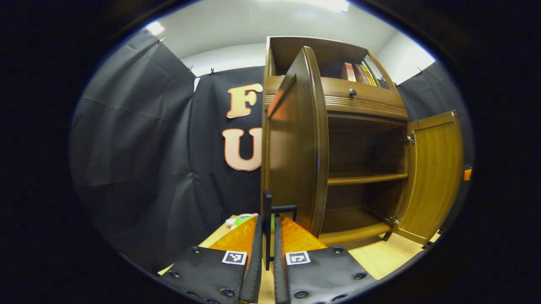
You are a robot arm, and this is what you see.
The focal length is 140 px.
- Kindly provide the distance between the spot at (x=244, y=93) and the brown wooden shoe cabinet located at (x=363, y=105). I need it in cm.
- 81.4cm
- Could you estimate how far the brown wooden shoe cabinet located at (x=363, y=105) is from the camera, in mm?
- 342mm
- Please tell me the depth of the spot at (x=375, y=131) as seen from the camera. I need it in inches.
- 19.9in
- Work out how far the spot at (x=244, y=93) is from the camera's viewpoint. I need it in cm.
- 90.4cm
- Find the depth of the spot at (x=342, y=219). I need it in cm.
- 54.1cm
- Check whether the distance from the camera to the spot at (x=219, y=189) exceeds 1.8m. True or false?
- False
